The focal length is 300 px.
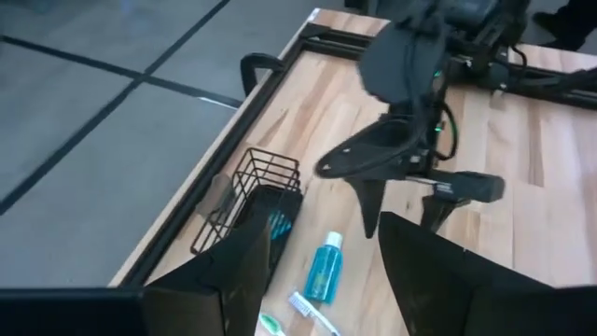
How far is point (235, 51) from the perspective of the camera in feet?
6.952

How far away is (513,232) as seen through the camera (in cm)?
41.9

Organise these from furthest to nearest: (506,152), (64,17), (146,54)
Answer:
(64,17) > (146,54) > (506,152)

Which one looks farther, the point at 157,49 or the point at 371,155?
the point at 157,49

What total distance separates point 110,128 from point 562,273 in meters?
2.034

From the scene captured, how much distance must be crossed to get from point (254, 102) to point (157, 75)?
5.755 ft

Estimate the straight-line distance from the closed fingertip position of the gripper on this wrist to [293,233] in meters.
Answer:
0.332

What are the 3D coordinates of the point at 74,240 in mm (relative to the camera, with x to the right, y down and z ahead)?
(-1038, 318, 1373)

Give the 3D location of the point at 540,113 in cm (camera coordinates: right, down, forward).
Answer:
(43.5, -10.4, 54.2)

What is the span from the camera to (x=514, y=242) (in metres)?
0.411

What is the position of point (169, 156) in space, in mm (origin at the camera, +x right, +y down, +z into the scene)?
(-702, -78, 1615)

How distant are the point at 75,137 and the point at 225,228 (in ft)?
5.852

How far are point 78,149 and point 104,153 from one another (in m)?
0.162

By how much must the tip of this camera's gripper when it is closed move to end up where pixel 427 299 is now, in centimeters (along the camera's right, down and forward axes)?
(2.2, 1.3, -3.5)

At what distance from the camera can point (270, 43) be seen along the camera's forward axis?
7.078 ft

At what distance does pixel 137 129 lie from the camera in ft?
5.713

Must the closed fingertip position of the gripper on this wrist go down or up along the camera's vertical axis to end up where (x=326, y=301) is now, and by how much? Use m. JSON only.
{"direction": "down", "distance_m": 0.141}

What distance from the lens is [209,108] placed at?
180.6 cm

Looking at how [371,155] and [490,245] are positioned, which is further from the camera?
[490,245]

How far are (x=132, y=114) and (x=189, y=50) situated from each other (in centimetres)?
66.1

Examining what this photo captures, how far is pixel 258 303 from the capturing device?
88 millimetres

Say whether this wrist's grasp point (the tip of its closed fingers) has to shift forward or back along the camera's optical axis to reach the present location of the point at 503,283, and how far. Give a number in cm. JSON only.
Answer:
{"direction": "back", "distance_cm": 5.0}

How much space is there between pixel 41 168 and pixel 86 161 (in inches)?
9.53

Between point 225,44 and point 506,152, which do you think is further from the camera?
point 225,44

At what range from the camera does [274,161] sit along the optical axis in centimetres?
51.0

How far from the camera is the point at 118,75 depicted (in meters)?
2.036

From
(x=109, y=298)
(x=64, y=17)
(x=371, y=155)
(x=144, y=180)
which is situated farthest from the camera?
(x=64, y=17)
